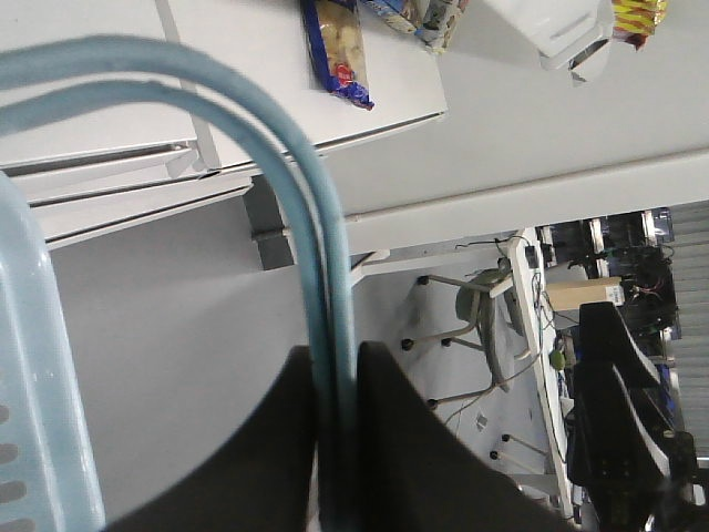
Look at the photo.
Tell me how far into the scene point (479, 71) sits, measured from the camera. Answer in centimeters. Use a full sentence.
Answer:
Along the camera's viewing axis, point (479, 71) is 126.3 centimeters out.
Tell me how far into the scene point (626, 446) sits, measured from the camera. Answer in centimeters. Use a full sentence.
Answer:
Along the camera's viewing axis, point (626, 446) is 32.3 centimeters out.
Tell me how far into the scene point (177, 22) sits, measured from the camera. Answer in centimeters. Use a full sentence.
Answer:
Along the camera's viewing axis, point (177, 22) is 46.3 centimeters out.
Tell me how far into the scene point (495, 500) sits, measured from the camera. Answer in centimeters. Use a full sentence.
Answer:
Along the camera's viewing axis, point (495, 500) is 6.7 centimeters out.
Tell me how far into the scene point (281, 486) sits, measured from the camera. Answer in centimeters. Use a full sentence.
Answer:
Along the camera's viewing axis, point (281, 486) is 6.6 centimeters out.
